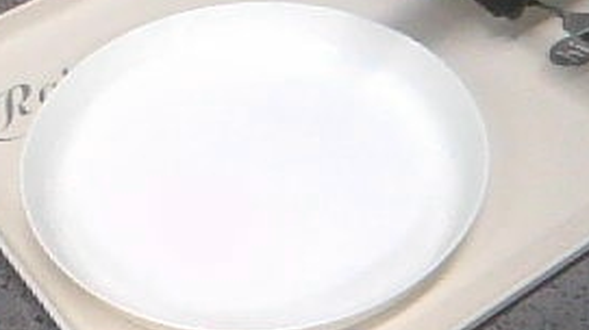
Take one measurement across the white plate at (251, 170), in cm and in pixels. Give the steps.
Real size ≈ 18.1 cm
Edge pixels: (22, 172), (487, 172)
Size in pixels = 487 − 22 = 465 px
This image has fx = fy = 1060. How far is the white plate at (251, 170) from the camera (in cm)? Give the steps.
Depth = focal length × real size ÷ size in pixels = 1060 × 18.1 ÷ 465 = 41.3 cm
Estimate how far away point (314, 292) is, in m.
0.39
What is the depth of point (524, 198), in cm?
41.4
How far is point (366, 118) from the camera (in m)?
0.45
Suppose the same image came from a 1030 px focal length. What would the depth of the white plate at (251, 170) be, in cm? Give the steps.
Depth = focal length × real size ÷ size in pixels = 1030 × 18.1 ÷ 465 = 40.1 cm
